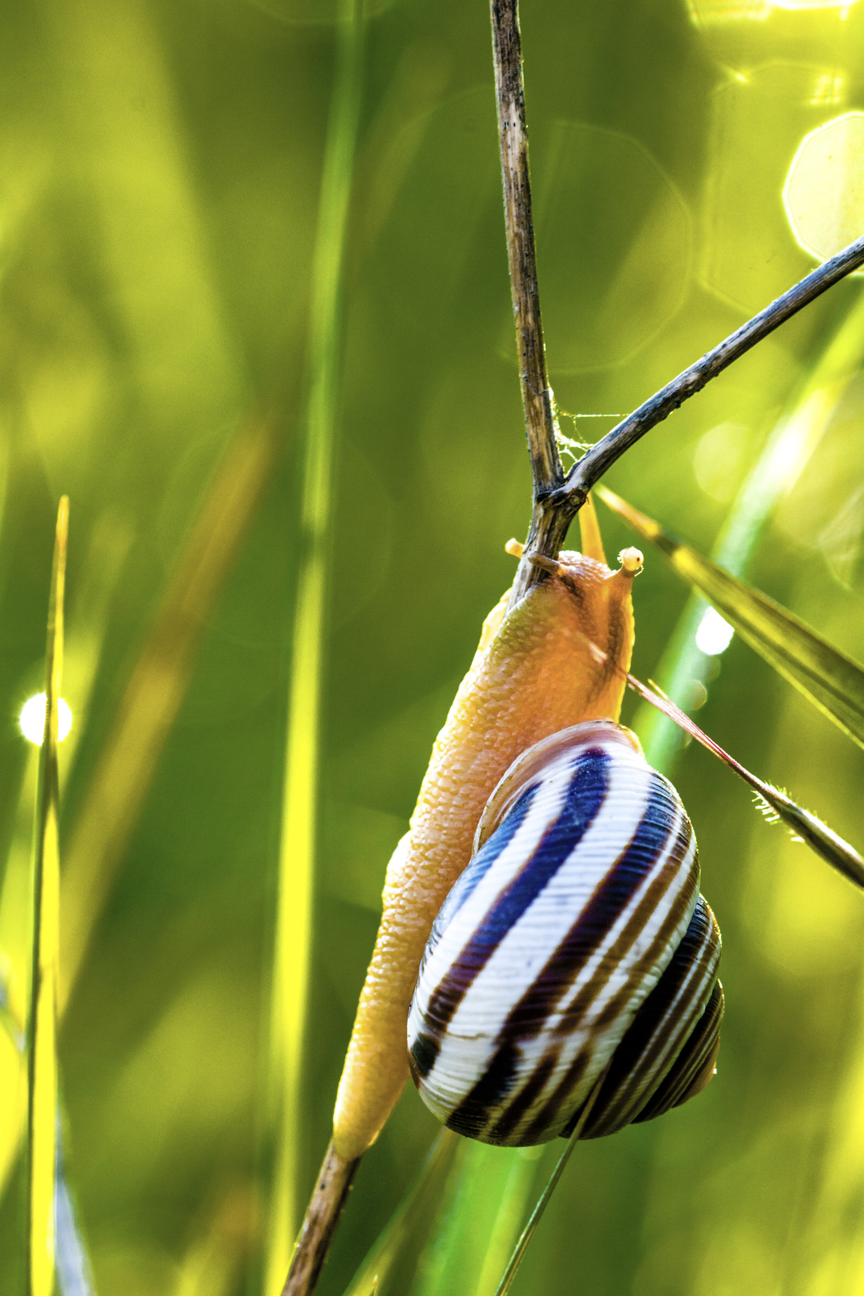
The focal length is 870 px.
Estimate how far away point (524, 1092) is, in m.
0.030
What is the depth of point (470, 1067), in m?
0.030
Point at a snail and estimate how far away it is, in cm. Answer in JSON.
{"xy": [457, 791], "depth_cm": 3.8}
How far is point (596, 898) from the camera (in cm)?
3.0
